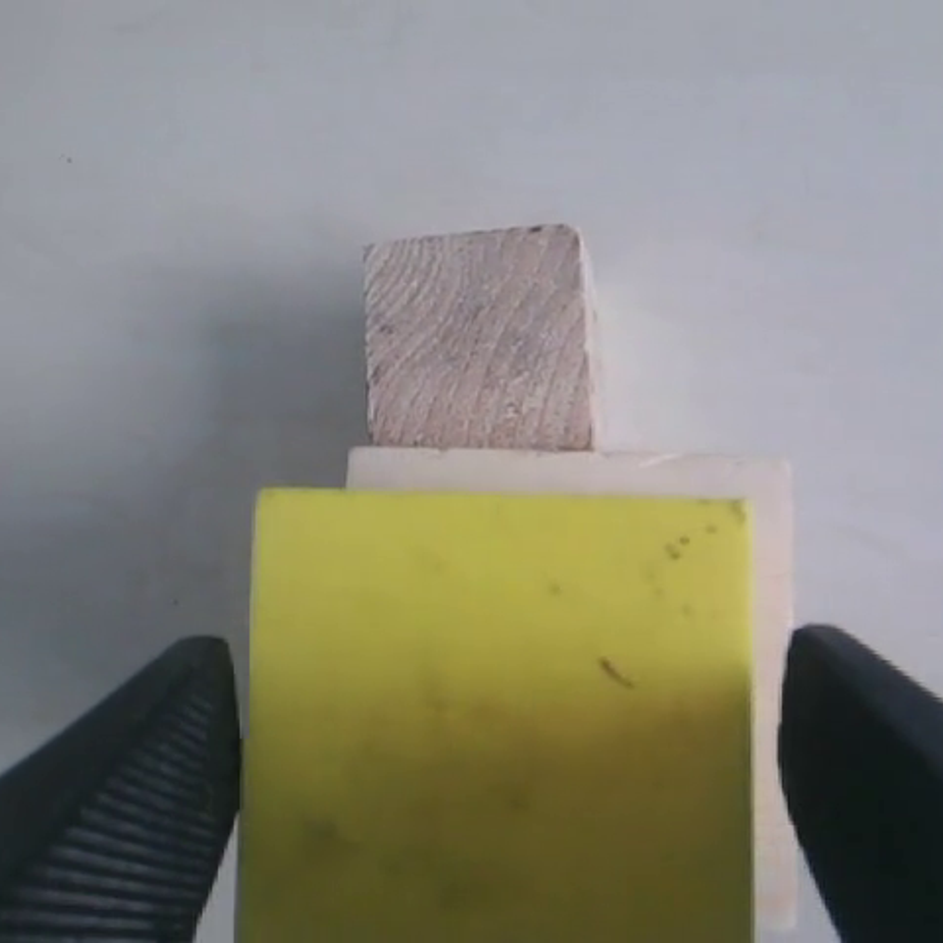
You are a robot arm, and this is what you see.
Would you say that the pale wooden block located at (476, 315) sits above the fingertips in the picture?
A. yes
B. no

A

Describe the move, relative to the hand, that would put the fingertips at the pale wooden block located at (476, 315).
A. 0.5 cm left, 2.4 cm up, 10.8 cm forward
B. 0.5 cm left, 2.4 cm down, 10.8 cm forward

A

